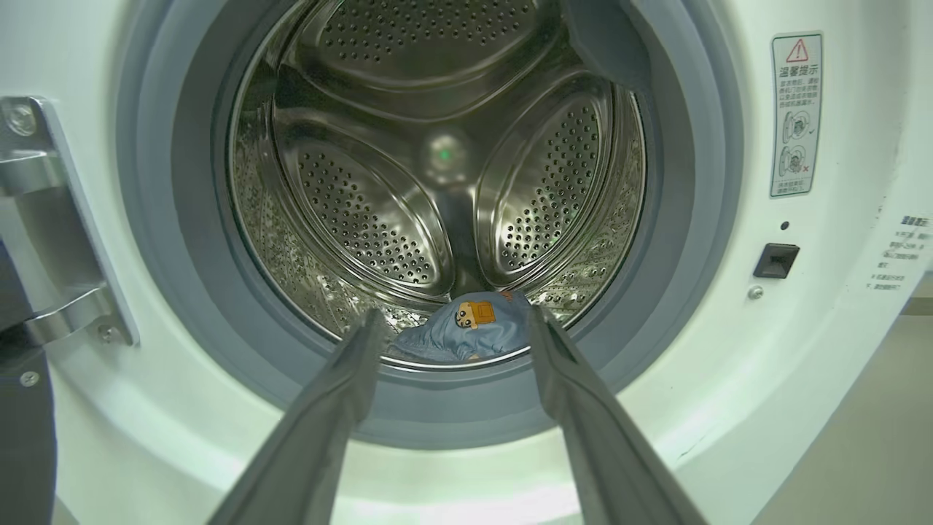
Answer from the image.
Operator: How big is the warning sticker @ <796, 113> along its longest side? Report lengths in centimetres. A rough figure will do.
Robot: 8 cm
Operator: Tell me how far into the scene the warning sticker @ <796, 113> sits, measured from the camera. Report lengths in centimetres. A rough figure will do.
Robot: 17 cm
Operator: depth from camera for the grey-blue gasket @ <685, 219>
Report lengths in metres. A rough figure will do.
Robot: 0.20 m
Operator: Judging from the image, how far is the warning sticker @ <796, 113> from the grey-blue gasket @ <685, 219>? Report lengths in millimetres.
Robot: 72 mm
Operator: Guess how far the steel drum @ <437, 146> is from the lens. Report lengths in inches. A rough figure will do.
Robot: 19 in
